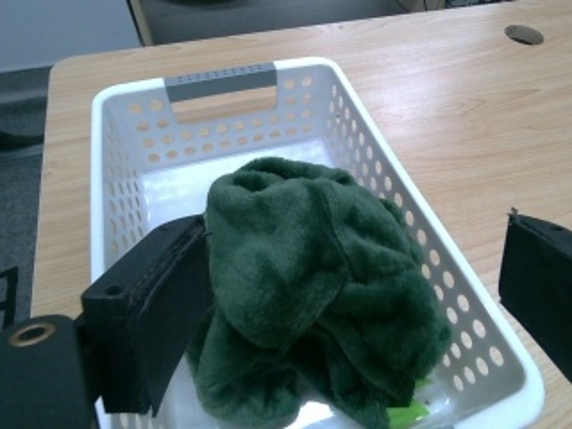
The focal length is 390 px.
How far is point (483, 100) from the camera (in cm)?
40.0
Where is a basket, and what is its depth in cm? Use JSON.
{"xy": [163, 152], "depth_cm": 30.4}
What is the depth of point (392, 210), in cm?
23.3
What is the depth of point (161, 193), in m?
0.30
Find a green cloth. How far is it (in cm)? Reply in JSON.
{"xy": [365, 331], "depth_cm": 18.5}
